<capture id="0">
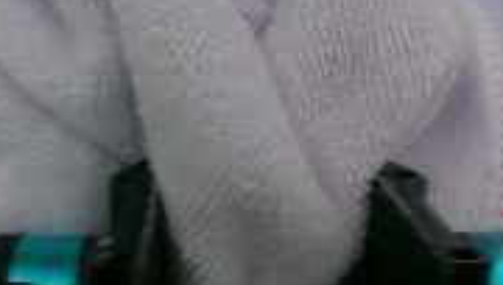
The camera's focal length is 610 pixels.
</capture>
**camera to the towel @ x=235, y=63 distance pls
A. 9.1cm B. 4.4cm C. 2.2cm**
A. 9.1cm

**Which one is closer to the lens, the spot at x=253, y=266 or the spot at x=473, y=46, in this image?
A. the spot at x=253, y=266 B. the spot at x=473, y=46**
A. the spot at x=253, y=266

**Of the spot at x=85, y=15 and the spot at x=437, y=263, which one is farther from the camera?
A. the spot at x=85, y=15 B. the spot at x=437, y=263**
A. the spot at x=85, y=15

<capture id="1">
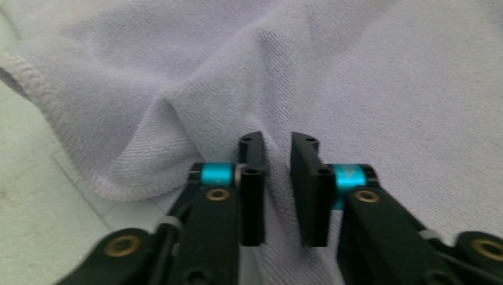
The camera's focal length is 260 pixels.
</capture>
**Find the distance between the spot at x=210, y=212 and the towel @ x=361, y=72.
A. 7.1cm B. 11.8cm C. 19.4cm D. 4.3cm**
B. 11.8cm

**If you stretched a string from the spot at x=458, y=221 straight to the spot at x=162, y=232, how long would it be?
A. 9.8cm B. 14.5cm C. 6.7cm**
A. 9.8cm

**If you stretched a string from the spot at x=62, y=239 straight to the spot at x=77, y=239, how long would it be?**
0.7cm.

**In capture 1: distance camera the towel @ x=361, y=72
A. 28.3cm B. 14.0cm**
B. 14.0cm

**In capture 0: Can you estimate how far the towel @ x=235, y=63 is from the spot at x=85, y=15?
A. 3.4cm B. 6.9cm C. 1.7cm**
A. 3.4cm

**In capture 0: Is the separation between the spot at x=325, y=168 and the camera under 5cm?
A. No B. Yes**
A. No

